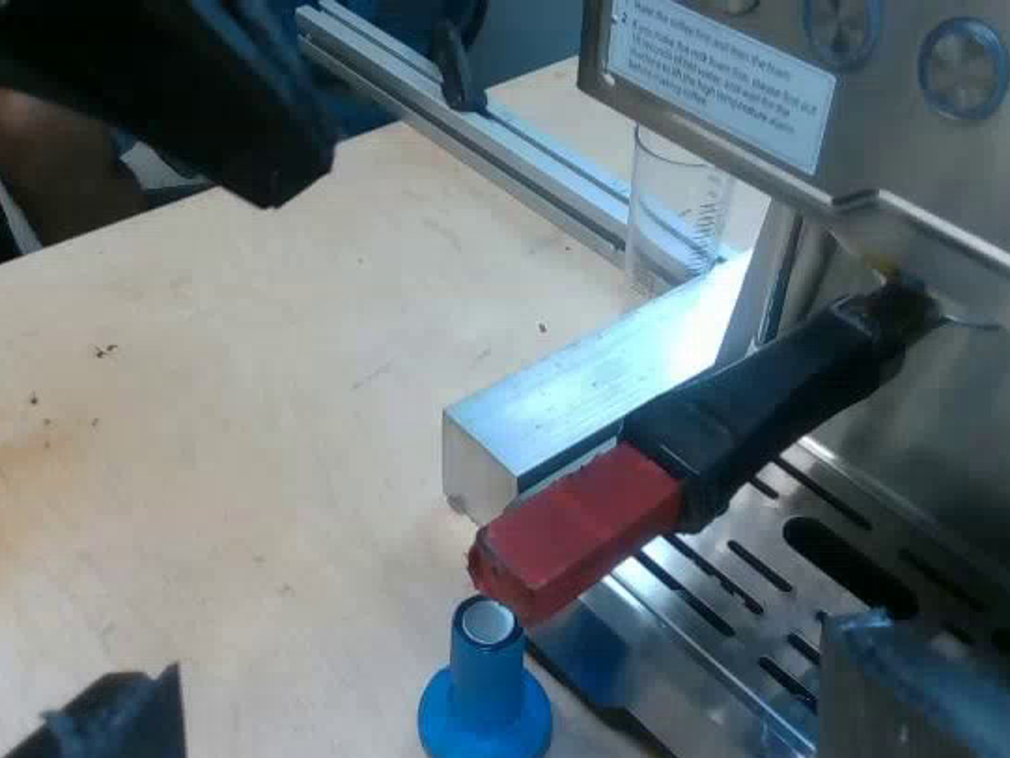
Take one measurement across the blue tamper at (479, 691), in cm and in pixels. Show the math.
Physical size ~ 4.6 cm
Edge pixels: (436, 675), (551, 719)
Size in the image = sqrt((551 - 436)**2 + (719 - 675)**2) = 123 px
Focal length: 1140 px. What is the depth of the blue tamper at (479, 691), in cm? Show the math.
Distance = focal length * physical size / size in the image = 1140 * 4.6 / 123 = 42.6 cm
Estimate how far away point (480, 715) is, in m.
0.406
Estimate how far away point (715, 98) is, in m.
0.282
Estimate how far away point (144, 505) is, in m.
0.512
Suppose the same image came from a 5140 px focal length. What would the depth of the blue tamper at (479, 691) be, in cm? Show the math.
Distance = focal length * physical size / size in the image = 5140 * 4.6 / 123 = 192.2 cm
